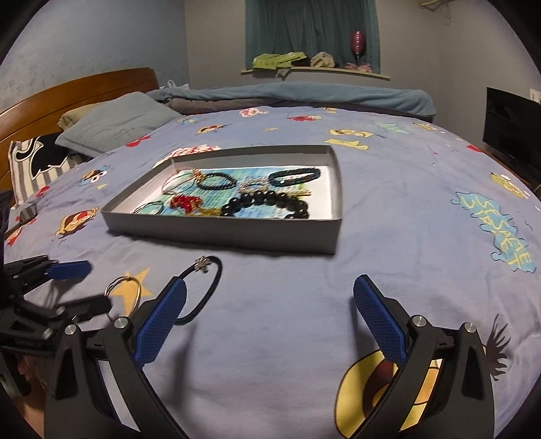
Please report the distance between the lens and the spot at pixel (376, 267). Measure in millimetres. 143 mm from the camera.
Please tell me whether the spot at pixel (366, 289) or the spot at pixel (129, 73) is farther from the camera. The spot at pixel (129, 73) sits farther back.
how far between the spot at pixel (129, 73) and the spot at pixel (366, 289)
Measure in millimetres. It's about 1928 mm.
Of the spot at pixel (291, 119) and the spot at pixel (171, 80), which one is farther from the camera? I think the spot at pixel (171, 80).
